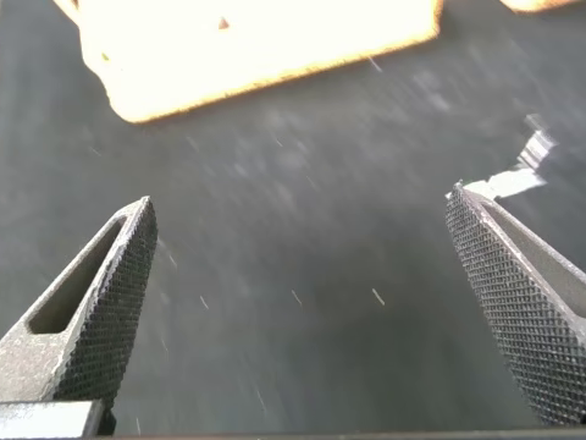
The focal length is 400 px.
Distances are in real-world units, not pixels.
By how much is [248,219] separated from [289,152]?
0.087 metres

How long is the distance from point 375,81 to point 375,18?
0.064 metres

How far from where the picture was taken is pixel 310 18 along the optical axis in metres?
0.406

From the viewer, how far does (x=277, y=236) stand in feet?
1.142

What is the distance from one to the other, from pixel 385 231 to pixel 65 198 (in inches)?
12.36

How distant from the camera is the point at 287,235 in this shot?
34.8cm

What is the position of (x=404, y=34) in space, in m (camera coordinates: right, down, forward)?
(0.129, -0.214, 0.462)

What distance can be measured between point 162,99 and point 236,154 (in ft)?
0.358

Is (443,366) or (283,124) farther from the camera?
(283,124)

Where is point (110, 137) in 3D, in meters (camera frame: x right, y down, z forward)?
(-0.203, -0.092, 0.426)

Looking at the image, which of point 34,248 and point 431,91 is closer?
point 34,248

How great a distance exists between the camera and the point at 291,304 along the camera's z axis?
1.030 ft

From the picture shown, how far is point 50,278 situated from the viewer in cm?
33.8

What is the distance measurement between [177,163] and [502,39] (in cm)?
40.1

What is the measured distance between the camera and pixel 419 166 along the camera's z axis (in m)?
0.381

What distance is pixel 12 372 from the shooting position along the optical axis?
0.067 m

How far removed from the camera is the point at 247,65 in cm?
42.4

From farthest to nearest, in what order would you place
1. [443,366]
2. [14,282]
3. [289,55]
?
[289,55], [14,282], [443,366]

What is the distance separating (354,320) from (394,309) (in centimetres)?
3.2

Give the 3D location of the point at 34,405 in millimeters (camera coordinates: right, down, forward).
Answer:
(-42, 30, 61)

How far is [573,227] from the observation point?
1.112 ft

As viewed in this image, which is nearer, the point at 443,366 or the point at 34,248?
the point at 443,366

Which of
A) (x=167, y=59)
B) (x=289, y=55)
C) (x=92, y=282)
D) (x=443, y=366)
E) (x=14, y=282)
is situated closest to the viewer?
(x=92, y=282)
